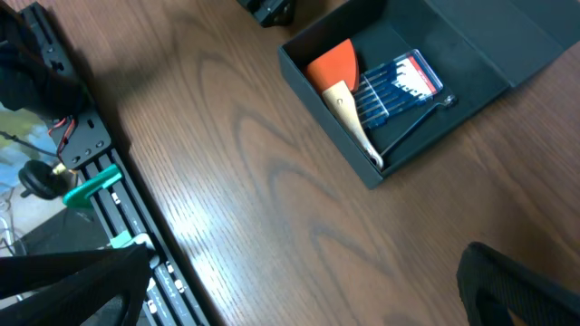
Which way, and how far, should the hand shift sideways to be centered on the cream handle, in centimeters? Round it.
Right 6 centimetres
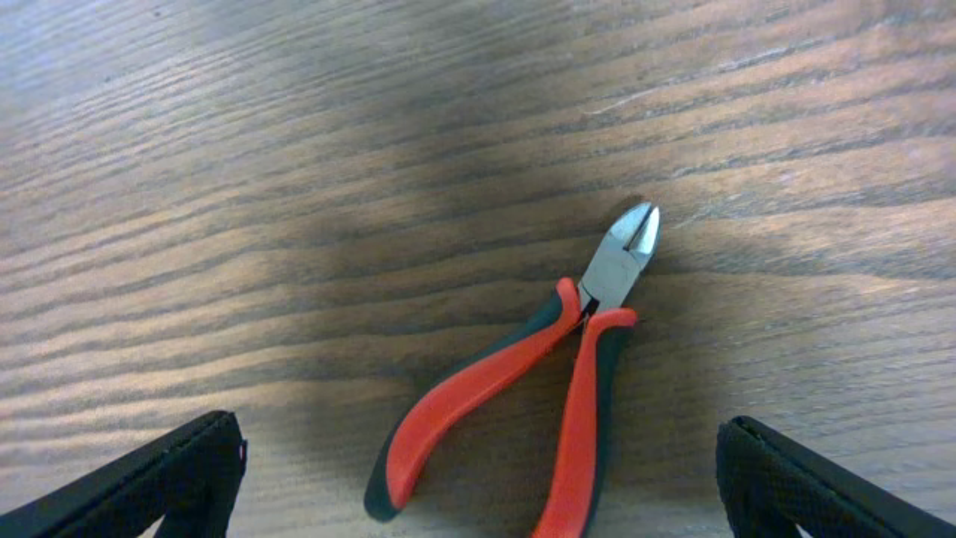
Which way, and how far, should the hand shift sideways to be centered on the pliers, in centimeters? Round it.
Right 3 centimetres
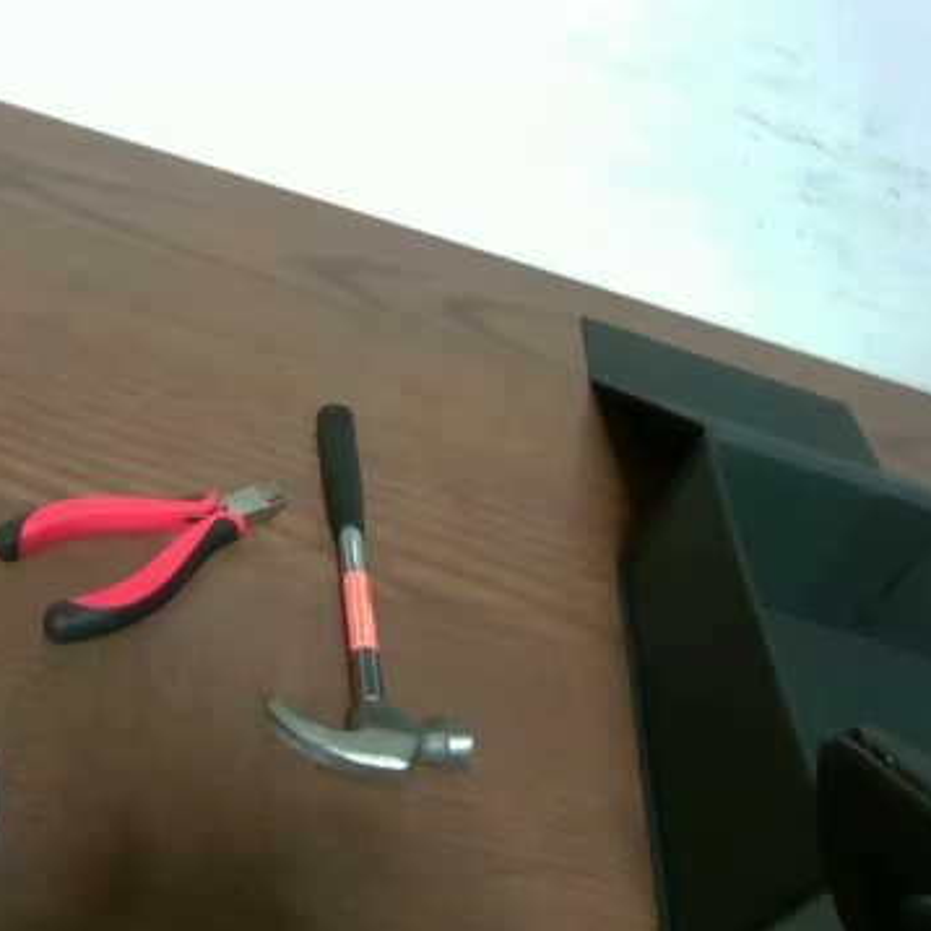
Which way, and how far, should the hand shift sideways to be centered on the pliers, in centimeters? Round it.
Left 10 centimetres
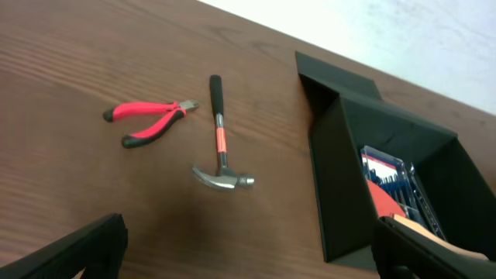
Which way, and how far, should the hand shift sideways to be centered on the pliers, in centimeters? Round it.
Left 9 centimetres
